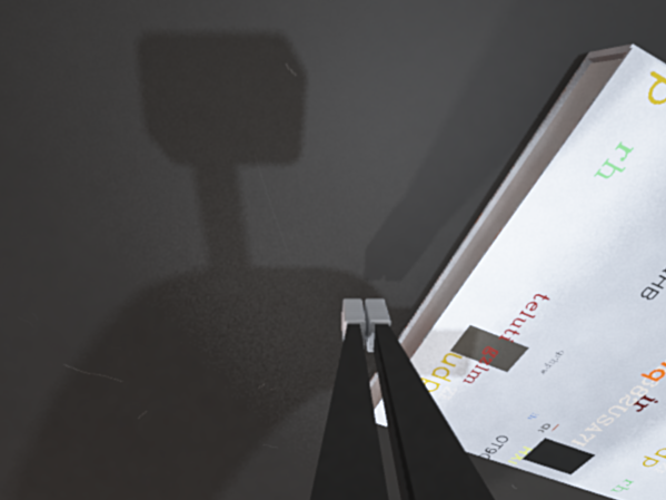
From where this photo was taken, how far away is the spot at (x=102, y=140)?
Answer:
113 millimetres.
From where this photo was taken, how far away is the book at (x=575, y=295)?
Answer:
119 millimetres.
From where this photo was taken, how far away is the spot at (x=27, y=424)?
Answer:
176 millimetres.
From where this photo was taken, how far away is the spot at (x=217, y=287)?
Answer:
138 millimetres.
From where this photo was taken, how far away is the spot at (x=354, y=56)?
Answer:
102 millimetres.
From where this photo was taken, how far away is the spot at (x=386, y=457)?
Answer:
186 millimetres.
